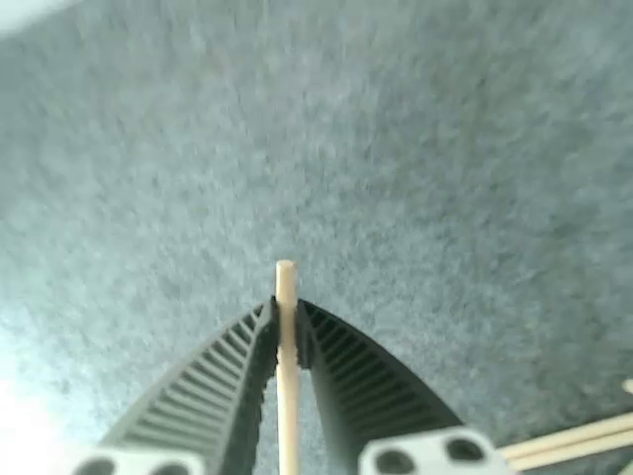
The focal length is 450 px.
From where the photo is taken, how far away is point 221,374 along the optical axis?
0.096 metres

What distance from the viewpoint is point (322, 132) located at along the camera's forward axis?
0.245 metres

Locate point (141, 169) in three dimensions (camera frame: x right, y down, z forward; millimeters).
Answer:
(-104, -41, 269)

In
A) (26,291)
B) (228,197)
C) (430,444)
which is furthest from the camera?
(26,291)

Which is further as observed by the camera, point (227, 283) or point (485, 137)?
point (227, 283)

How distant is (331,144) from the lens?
0.243 metres

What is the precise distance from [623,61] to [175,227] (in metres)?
0.247

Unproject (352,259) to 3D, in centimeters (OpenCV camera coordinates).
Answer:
(2.0, 1.1, 23.8)

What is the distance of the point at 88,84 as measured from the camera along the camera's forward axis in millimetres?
279

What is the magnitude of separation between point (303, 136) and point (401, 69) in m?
0.062

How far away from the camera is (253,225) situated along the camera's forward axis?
9.90 inches

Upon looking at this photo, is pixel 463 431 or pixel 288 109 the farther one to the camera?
pixel 288 109

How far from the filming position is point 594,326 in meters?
0.211

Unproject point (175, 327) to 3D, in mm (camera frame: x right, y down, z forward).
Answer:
(-81, 51, 260)

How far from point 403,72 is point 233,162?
10.5cm

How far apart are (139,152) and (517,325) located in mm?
231

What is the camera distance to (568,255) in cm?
21.5

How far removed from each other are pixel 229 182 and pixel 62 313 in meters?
0.135

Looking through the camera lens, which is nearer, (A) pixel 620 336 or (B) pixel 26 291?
(A) pixel 620 336

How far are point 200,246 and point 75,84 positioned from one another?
0.134 meters

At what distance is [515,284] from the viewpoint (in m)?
0.220

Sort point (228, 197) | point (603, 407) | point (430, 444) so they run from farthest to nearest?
point (228, 197) → point (603, 407) → point (430, 444)

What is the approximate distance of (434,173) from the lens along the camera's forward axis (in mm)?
231
